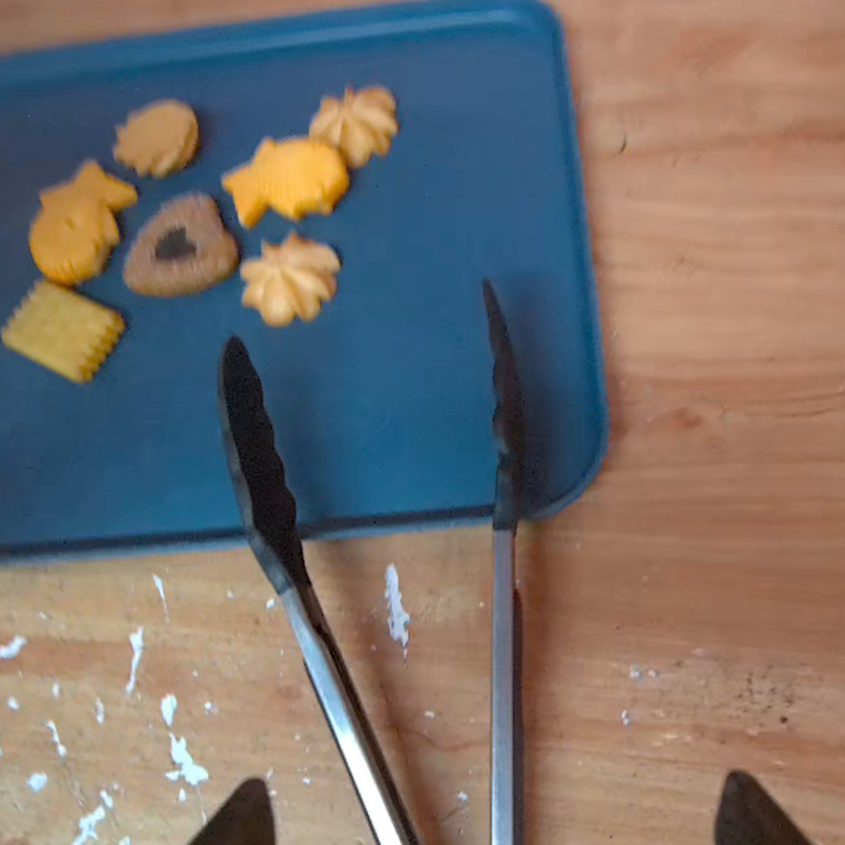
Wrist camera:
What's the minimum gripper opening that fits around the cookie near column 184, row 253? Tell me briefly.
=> Just about 5.0 cm.
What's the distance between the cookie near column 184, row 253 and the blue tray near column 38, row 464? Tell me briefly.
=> Just about 10.6 cm.
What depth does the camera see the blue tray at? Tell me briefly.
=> Roughly 28.7 cm from the viewpoint.
